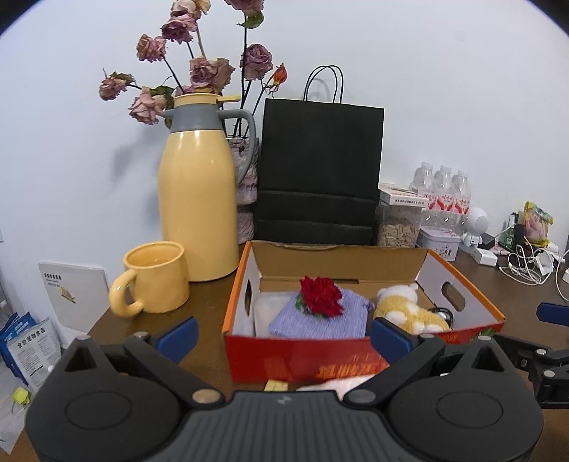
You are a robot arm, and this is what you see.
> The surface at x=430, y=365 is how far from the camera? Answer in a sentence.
The camera is 77 millimetres from the surface at x=430, y=365.
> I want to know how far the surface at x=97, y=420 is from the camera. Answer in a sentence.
Its depth is about 41 millimetres.
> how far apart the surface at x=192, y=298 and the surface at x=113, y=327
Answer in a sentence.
My estimate is 133 millimetres.
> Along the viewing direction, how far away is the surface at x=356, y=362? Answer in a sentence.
I'd say 238 millimetres.
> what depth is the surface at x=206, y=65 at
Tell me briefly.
Maybe 353 millimetres.
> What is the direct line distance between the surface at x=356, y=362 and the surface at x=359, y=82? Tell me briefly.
Estimated: 622 millimetres.
